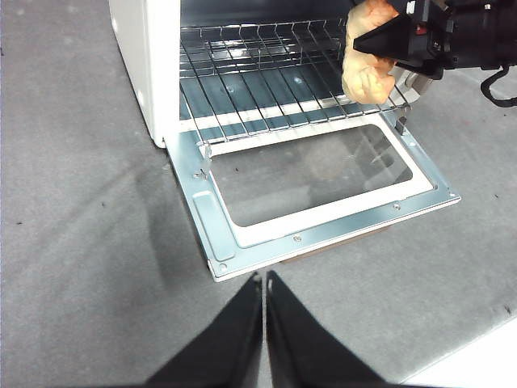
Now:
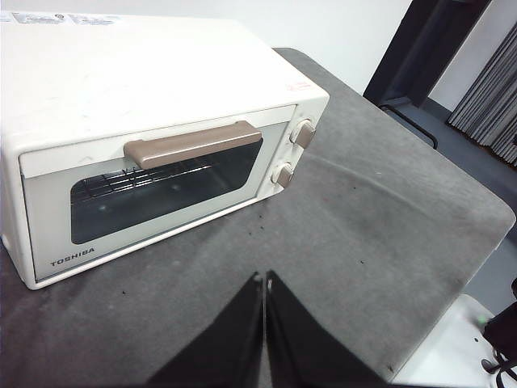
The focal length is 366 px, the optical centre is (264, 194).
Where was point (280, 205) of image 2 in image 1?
[408, 119]
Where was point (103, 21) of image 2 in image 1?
out of view
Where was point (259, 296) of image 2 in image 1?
on the gripper
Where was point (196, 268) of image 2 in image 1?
[307, 163]
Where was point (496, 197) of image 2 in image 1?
out of view
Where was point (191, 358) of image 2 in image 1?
on the gripper
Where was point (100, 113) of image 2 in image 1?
out of view
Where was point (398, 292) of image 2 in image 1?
out of view
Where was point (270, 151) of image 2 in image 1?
hidden
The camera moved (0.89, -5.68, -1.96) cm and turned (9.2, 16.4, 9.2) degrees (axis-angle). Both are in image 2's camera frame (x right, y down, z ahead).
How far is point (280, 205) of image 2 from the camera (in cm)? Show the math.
Match in image 1: (408, 119)
Lens distortion: small
With the camera's turn undone = (408, 119) rotated by (-9.2, -16.4, -9.2) degrees = (287, 170)
Disparity in y = 170 − 205 = -35 px
Pixels from centre = 170 − 194 = -24 px
Depth = (focal length × move down − pixels from centre × move ahead) / disparity = (366 × (-5.68) − (-24) × (-1.96)) / (-35) = (-2078.88 − 47.04) / (-35) = -2125.92 / (-35) = 60.7 cm
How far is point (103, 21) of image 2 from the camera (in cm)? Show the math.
Match in image 1: out of view, so can't triangulate
Depth by eye ≈ 42.0 cm
